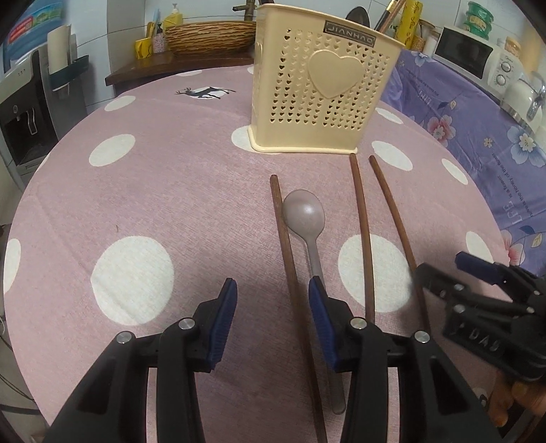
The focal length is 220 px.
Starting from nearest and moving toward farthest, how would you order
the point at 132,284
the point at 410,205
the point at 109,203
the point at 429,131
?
1. the point at 132,284
2. the point at 109,203
3. the point at 410,205
4. the point at 429,131

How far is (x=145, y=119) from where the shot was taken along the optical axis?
25.8 cm

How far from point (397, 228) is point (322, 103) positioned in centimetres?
14.1

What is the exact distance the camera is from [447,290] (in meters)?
0.10

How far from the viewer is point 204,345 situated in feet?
0.20

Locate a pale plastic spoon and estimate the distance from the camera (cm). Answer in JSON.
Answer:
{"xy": [305, 216], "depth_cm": 16.2}

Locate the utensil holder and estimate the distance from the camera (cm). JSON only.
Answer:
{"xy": [319, 84], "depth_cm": 17.0}

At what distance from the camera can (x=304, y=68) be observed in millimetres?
155

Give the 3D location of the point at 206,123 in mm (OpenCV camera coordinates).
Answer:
(-87, -127, 255)

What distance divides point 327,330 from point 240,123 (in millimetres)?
259

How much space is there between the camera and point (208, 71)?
1.396 feet

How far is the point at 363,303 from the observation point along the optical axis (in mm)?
136

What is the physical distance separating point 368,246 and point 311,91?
147 mm

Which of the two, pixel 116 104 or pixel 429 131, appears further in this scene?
pixel 429 131

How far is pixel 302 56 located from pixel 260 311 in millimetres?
198

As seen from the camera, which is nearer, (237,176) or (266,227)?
(266,227)

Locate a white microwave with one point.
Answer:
[476,55]

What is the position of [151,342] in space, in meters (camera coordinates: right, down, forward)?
(-0.044, 0.043, 0.061)

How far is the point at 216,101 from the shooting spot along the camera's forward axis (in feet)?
0.99

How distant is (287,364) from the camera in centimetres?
10.7
